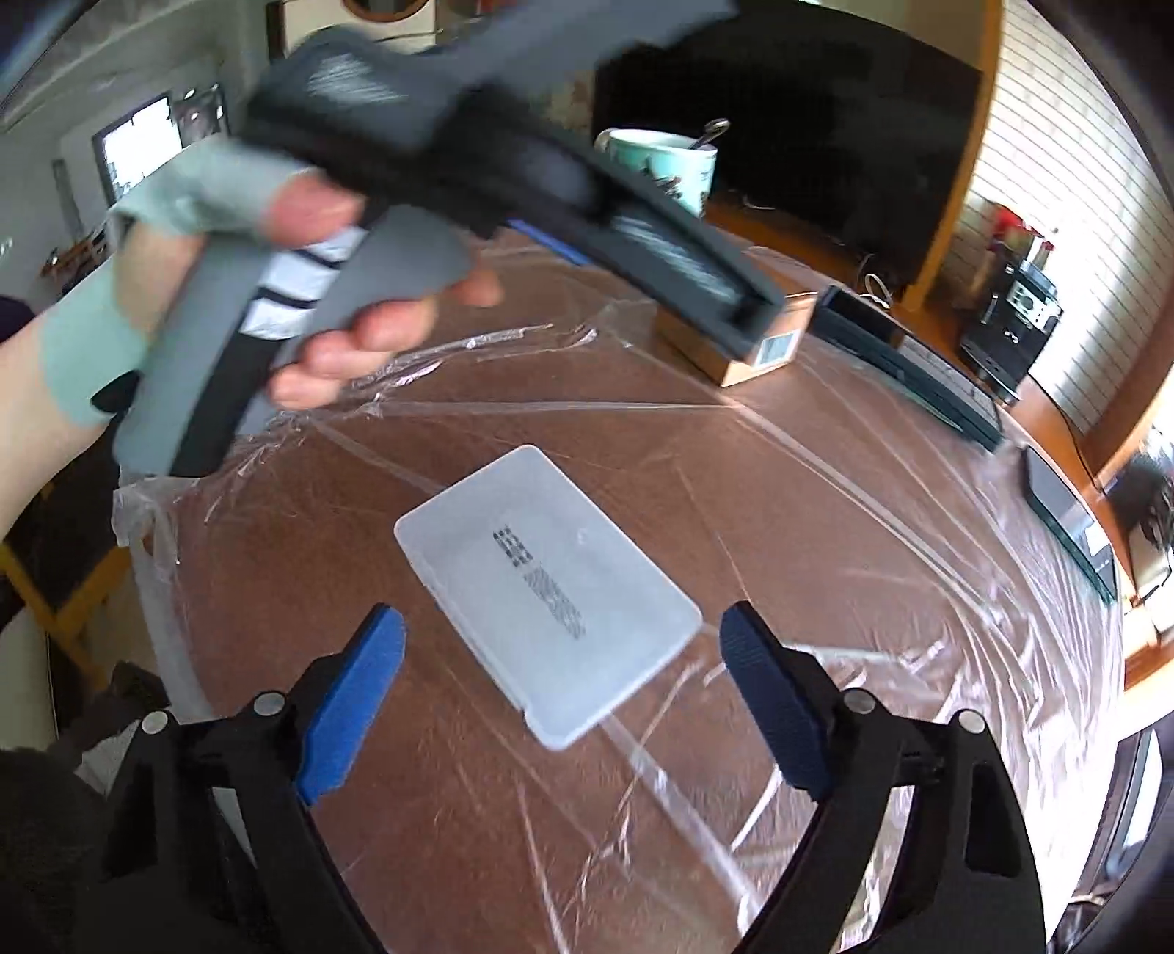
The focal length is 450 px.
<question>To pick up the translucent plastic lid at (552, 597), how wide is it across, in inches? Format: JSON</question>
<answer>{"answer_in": 2.1}</answer>
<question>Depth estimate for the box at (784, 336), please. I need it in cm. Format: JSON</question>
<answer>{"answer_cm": 19.9}</answer>
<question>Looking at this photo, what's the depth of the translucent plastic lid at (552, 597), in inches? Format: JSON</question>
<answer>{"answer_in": 4.7}</answer>
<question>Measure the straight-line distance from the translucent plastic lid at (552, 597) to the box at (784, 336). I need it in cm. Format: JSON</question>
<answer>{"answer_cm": 17.6}</answer>
